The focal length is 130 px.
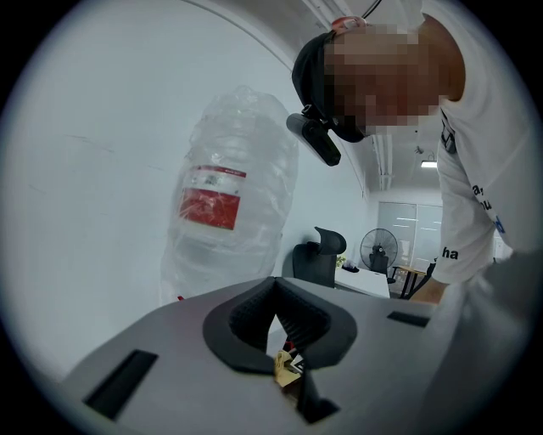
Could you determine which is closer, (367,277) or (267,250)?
(267,250)

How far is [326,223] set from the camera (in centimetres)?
104.8

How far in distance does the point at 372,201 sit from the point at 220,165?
4.497 metres

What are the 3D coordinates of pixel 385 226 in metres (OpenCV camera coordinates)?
(3.361, 0.322, 3.067)

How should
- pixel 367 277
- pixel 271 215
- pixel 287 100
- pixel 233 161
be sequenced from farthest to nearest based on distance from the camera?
pixel 367 277 > pixel 287 100 > pixel 271 215 > pixel 233 161

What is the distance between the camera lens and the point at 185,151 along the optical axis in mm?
313

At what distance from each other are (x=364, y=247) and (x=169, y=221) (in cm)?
335.0

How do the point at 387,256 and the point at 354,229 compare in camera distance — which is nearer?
the point at 354,229

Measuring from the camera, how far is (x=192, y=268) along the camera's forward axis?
0.577ft

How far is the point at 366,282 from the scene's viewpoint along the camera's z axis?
89.0cm

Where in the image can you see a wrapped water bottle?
[231,204]

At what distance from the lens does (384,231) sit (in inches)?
87.04

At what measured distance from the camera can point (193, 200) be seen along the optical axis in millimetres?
184

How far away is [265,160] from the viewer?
0.717 feet

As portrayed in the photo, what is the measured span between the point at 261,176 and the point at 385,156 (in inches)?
113.16

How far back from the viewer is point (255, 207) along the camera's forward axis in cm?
21.3

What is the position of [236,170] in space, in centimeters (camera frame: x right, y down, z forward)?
(-5.7, -7.2, 19.4)

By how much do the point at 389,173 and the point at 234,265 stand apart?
3677 mm
